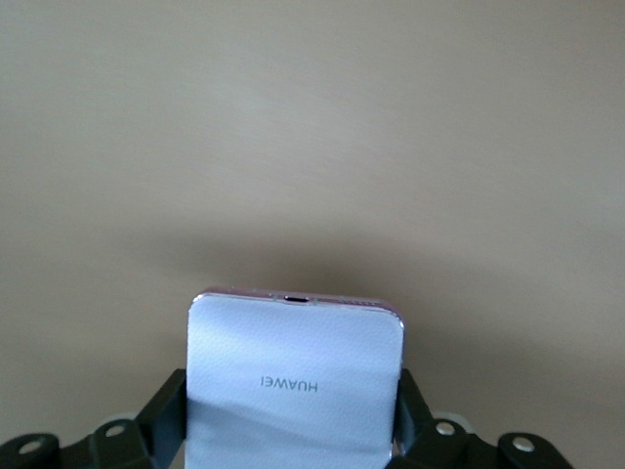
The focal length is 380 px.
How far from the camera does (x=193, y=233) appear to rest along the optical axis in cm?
21.9

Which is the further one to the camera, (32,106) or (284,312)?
(32,106)

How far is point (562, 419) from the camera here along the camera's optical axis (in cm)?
23.3

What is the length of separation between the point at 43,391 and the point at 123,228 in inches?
4.58

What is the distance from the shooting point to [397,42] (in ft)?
0.67

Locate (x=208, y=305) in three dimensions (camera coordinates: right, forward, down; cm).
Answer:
(-3.6, 12.9, 2.3)

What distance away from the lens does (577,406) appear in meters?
0.23

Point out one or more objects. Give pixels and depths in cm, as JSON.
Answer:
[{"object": "white-lavender phone", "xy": [294, 353], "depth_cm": 12.8}]

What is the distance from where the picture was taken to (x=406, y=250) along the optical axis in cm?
22.0

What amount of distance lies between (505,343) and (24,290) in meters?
0.29

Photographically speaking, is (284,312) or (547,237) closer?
(284,312)

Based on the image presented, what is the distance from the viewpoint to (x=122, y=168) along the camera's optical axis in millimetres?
214

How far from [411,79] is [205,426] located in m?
0.19

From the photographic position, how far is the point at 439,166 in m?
0.21

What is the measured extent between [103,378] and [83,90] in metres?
0.17

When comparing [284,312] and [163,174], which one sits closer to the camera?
[284,312]

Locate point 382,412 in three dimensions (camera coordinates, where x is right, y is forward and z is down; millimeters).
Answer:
(23, 129, 60)

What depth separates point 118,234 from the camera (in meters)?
0.22
